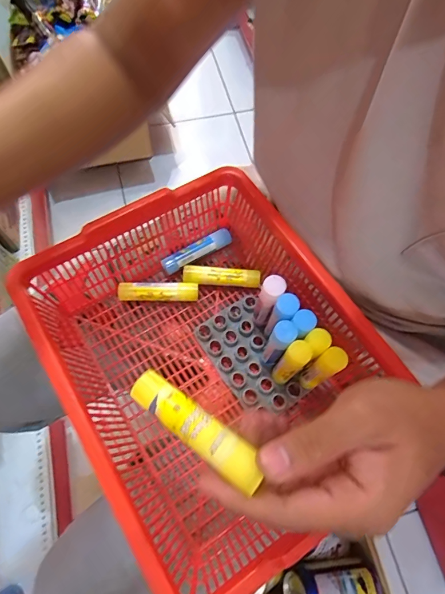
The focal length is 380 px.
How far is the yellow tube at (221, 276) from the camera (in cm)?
39.6
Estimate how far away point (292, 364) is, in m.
0.323
